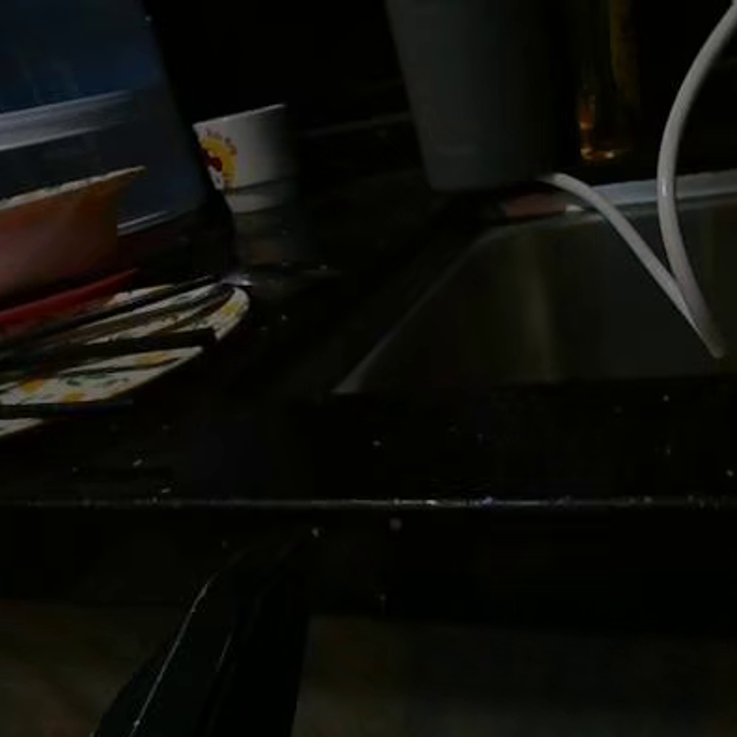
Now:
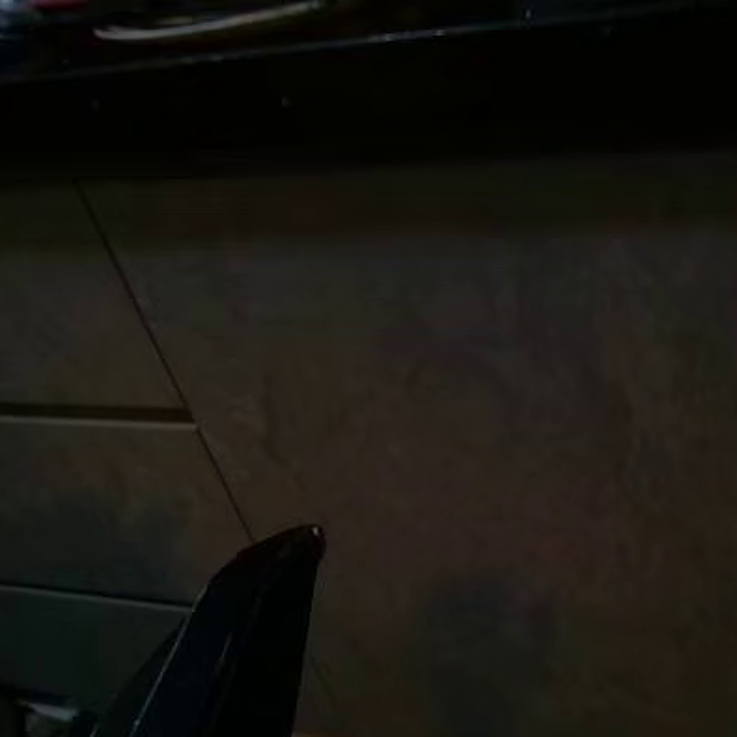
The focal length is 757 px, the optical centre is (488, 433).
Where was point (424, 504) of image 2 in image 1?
out of view
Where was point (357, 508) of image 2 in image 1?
out of view
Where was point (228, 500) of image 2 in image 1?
out of view
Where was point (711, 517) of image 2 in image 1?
out of view
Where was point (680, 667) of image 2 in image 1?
out of view
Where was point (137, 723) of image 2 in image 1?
on the gripper
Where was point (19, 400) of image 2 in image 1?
out of view
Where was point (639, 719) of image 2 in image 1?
out of view
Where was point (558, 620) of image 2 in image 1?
out of view
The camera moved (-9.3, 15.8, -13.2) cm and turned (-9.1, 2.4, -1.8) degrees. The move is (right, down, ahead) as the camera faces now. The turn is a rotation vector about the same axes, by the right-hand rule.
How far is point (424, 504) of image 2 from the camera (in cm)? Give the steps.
Same point in image 1: out of view, so can't triangulate
Depth ≈ 56.9 cm
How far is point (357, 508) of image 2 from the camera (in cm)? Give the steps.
Same point in image 1: out of view, so can't triangulate
Depth ≈ 59.1 cm
